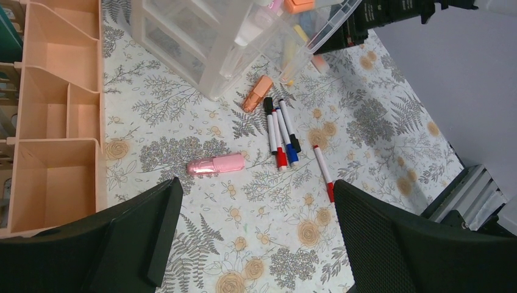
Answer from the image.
[request] left or right of the jaws: the pink highlighter
[reply] left
[request] Forward gap along the tool axis between gripper tips and the red-capped marker at [316, 148] (mm)? Roughly is fine.
[reply] 226
[request] Robot self-check: advance 210 mm in gripper direction; still short of the pink highlighter?
[reply] No
[request] The gripper needs to line up with the red-capped marker at [316, 148]; what side-to-side move does that take (mm)? Roughly is fine. Count right as positive.
[reply] +105
